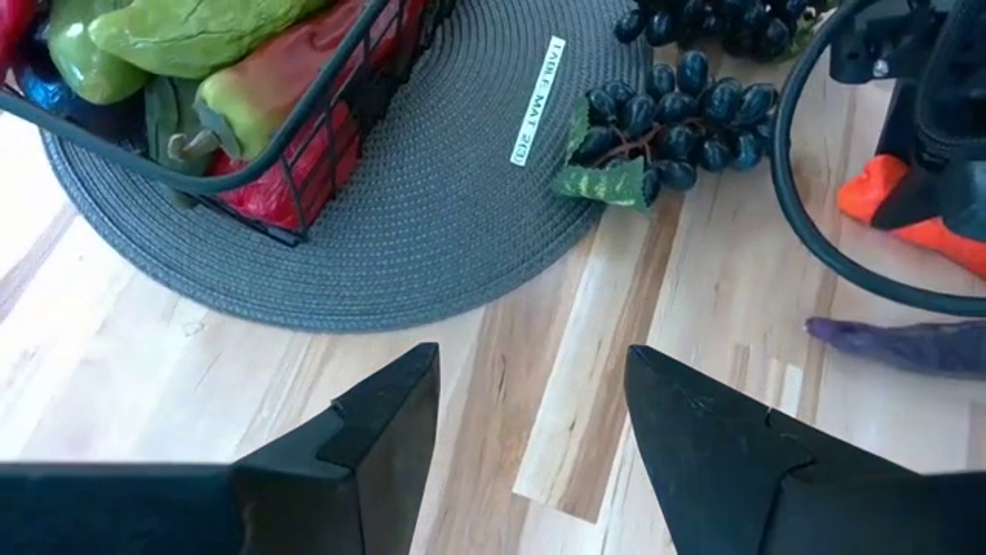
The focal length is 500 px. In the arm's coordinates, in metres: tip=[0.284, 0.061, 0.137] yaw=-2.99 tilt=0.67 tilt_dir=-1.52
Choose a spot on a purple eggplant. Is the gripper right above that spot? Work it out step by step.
Purple eggplant: at (940, 349)
Going straight down, the gripper lands at: (496, 413)
Offset right in the picture: about 0.240 m
Offset up in the picture: about 0.032 m
Picture right, in the arm's axes = (cos(yaw), sin(yaw)) = (cos(-2.99), sin(-2.99)) = (-0.989, -0.151)
Picture up, in the arm's axes = (-sin(yaw), cos(yaw)) = (0.151, -0.989)
Move = offset right * picture right + offset up * picture up = 0.240 * (-0.989, -0.151) + 0.032 * (0.151, -0.989) = (-0.233, -0.068) m
Goal = tip + move = (0.284, 0.061) + (-0.233, -0.068) = (0.051, -0.007) m
Length of the move = sqrt((-0.233)^2 + (-0.068)^2) = 0.243 m
Lined up (within 0.02 m)? 0.243 >= 0.02, so no
